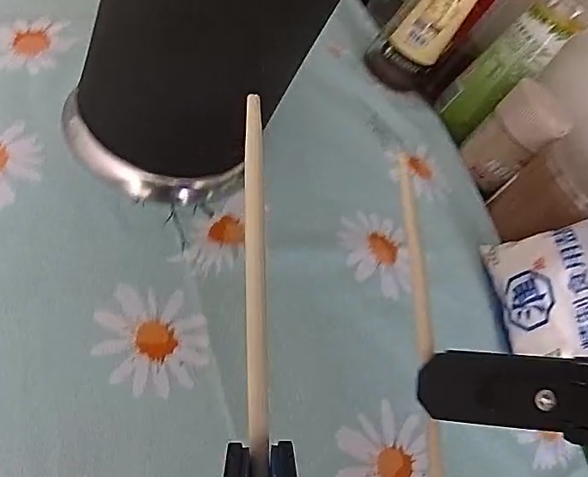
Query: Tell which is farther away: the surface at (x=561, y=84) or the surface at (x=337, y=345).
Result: surface at (x=561, y=84)
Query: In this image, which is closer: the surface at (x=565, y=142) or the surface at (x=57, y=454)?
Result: surface at (x=57, y=454)
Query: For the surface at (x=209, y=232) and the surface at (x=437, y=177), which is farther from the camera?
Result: surface at (x=437, y=177)
